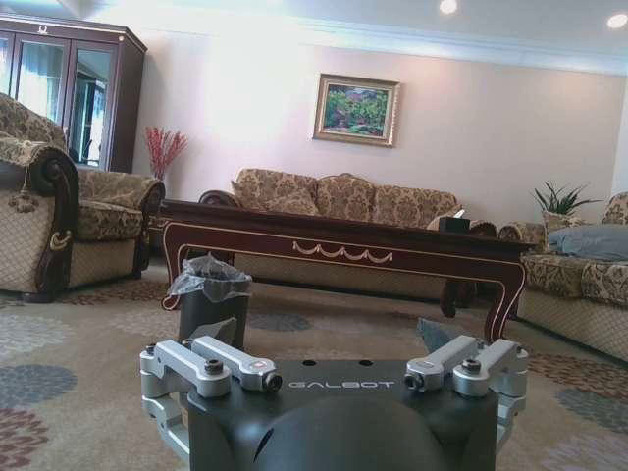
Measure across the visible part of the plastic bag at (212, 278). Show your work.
Real size ≈ 22.0 cm
Edge pixels: (180, 273), (249, 284)
Size in pixels = √((249 − 180)² + (284 − 273)²) = 70 px
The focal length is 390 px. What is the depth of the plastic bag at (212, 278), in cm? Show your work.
Distance = focal length × real size / size in pixels = 390 × 22.0 / 70 = 122.6 cm
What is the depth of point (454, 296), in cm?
247.8
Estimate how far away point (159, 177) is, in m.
3.738
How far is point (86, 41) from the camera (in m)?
3.477
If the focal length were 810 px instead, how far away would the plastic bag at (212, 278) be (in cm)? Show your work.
Distance = focal length × real size / size in pixels = 810 × 22.0 / 70 = 254.6 cm
